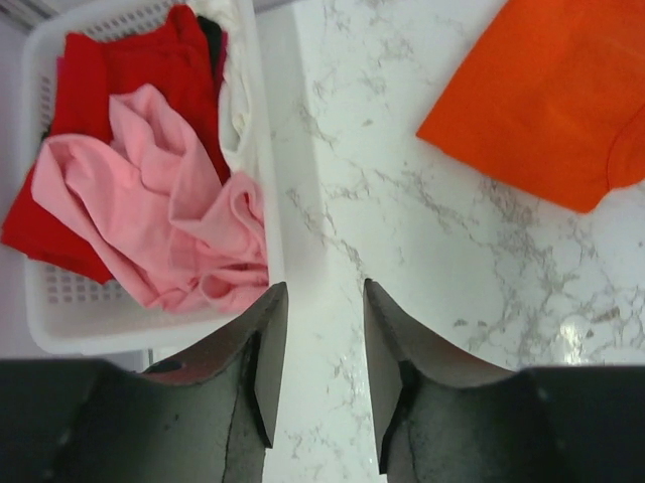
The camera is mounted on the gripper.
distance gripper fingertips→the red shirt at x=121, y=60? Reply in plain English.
Measured from the fingertips, the red shirt at x=121, y=60 is 37.0 centimetres away.

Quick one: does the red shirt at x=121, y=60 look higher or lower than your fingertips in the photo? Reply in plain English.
The red shirt at x=121, y=60 is higher in the photo.

